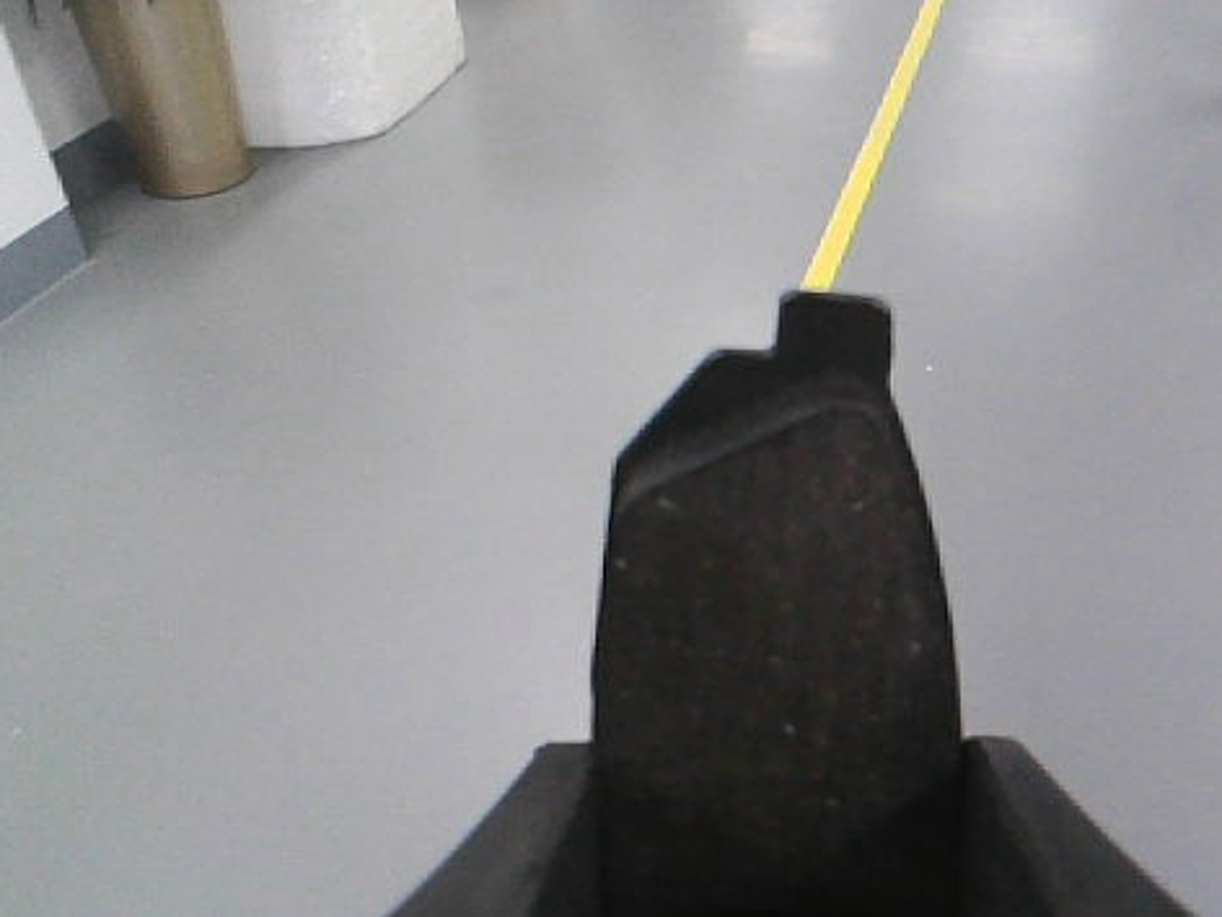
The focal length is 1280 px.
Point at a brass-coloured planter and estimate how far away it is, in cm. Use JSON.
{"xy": [161, 58], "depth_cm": 265.0}
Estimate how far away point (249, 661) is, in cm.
162.5
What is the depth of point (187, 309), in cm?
240.1
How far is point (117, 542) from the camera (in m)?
1.833
